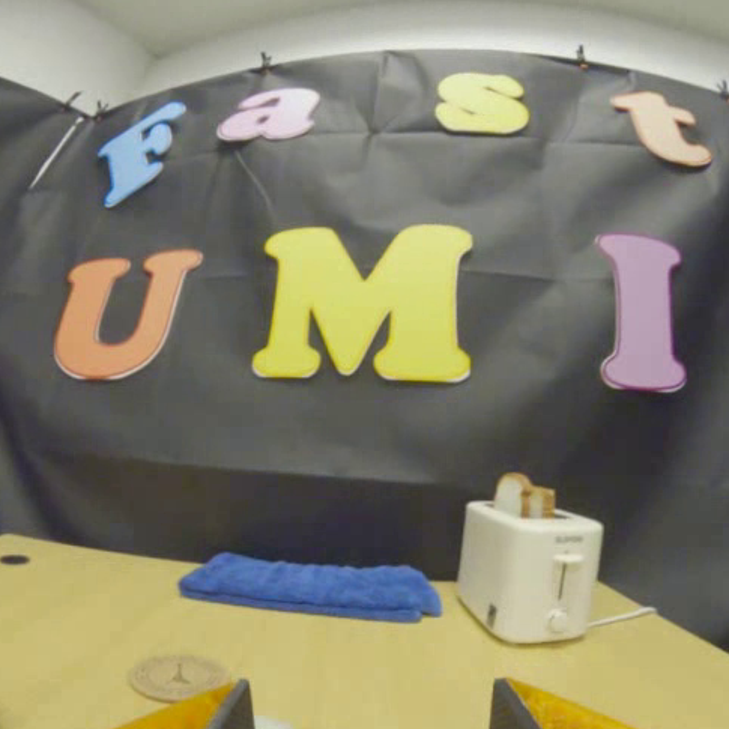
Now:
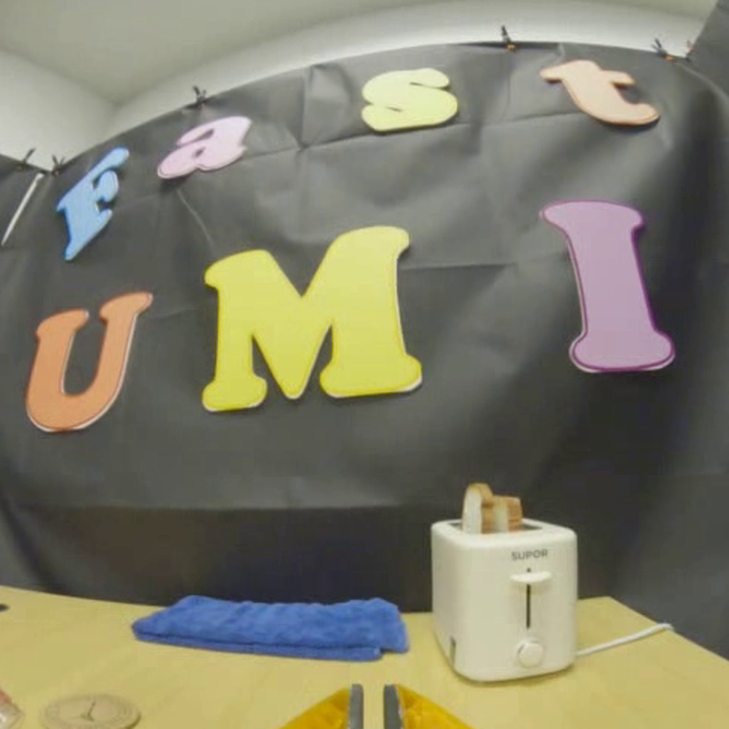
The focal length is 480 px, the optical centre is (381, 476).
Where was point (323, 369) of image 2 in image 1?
[378, 351]
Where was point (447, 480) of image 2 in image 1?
[481, 466]
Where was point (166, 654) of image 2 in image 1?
[219, 612]
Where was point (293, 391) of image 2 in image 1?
[346, 368]
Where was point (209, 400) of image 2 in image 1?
[259, 366]
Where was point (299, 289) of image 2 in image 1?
[362, 272]
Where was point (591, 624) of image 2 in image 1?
[595, 602]
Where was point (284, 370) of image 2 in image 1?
[339, 347]
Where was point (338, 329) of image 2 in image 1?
[397, 316]
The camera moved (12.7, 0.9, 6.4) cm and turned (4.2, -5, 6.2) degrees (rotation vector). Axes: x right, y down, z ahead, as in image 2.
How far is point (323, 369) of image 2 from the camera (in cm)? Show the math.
In image 1: (378, 351)
Lens distortion: too large to triangulate
Depth ≈ 70.8 cm
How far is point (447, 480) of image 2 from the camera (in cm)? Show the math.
In image 1: (481, 466)
Lens distortion: small
With the camera's turn undone = (481, 466) rotated by (-4.2, 5, -6.2) degrees = (526, 488)
Parallax in x = 526 - 447 = 79 px
Pixels from centre = 526 - 381 = 145 px
Depth = (focal length × move right - pixels from centre × move ahead) / parallax = (480 × 12.7 - 145 × 6.4) / 79 = (6096 - 928) / 79 = 5168 / 79 = 65.4 cm
